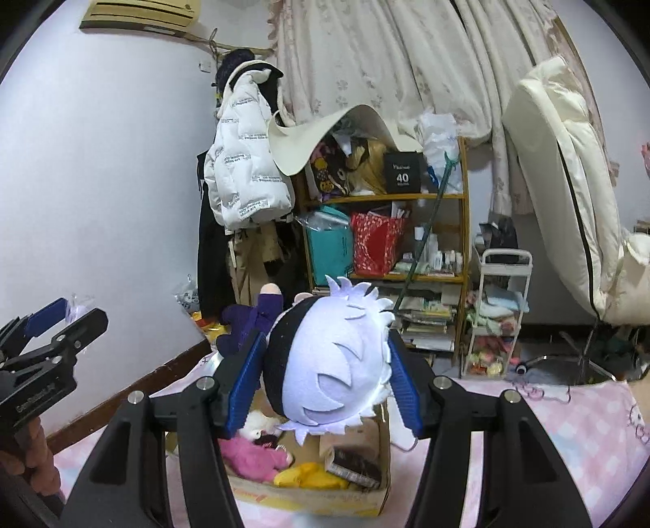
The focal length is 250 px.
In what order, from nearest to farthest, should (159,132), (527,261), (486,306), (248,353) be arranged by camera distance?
(248,353)
(527,261)
(486,306)
(159,132)

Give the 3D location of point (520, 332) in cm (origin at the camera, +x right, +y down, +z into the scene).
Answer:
(108.6, 34.9, 103.0)

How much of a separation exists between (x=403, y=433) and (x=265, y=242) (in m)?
0.986

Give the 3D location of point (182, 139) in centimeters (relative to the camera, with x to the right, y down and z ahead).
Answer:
(-76.3, -70.1, 106.8)

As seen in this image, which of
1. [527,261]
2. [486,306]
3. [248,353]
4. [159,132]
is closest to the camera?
[248,353]

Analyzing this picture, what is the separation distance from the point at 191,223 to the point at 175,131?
1.742 feet

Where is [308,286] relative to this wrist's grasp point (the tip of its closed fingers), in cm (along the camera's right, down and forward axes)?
(-7.1, 4.5, 106.9)

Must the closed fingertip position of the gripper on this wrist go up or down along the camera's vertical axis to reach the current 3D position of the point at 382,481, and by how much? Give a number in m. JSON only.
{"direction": "down", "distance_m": 0.180}

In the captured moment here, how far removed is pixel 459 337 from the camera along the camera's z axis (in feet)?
3.118

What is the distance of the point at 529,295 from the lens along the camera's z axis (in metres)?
0.969

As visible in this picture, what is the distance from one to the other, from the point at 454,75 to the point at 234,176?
1059 millimetres

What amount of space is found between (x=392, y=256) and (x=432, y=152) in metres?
0.450

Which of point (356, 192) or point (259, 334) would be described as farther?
point (356, 192)

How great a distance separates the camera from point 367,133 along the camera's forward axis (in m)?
0.934

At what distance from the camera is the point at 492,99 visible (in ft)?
2.295

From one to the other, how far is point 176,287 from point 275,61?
1436 mm

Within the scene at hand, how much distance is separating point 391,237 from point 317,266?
1.094ft

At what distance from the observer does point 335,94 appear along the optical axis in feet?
3.541

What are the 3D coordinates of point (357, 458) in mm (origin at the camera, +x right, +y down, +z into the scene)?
(40, 218, 228)

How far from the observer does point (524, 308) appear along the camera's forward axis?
2.282ft

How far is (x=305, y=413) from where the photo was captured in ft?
0.307

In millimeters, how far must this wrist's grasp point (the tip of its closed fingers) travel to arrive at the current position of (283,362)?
35

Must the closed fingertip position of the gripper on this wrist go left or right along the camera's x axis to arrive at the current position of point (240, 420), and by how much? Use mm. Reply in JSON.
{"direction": "left", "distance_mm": 29}

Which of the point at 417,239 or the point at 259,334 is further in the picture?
the point at 417,239

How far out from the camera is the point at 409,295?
106.7 cm

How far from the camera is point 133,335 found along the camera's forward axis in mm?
918

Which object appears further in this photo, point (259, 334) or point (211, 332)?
point (211, 332)
